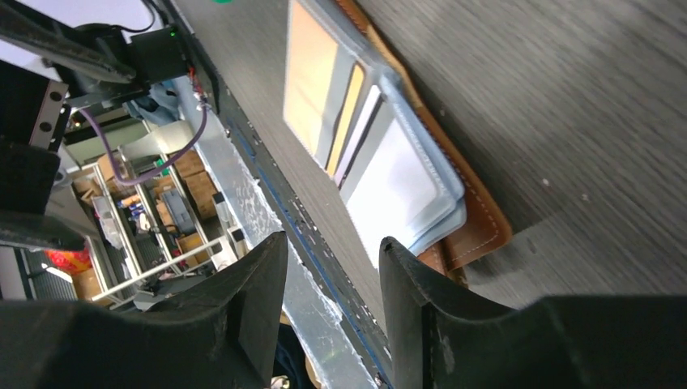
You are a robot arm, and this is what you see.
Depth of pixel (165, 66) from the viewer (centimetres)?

45.6

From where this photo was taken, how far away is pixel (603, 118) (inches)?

3.4

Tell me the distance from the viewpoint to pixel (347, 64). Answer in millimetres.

148

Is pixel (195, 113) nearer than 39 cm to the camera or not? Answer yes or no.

No.

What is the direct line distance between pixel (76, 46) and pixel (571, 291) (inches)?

9.6

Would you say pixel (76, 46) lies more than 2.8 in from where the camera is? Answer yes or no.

Yes.

